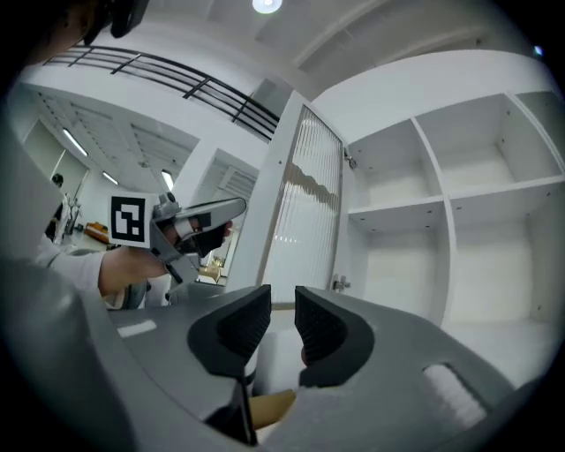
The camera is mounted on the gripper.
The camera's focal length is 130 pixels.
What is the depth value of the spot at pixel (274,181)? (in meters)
About 0.229 meters.
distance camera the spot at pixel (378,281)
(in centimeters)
I'd estimate 42.7 centimeters.
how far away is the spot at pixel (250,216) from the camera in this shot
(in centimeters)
About 19.6 centimeters from the camera.
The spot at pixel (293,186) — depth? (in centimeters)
The depth is 26.6 centimeters.
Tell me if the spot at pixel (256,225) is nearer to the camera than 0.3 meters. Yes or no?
Yes.
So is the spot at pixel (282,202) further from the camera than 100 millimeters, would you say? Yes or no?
Yes.
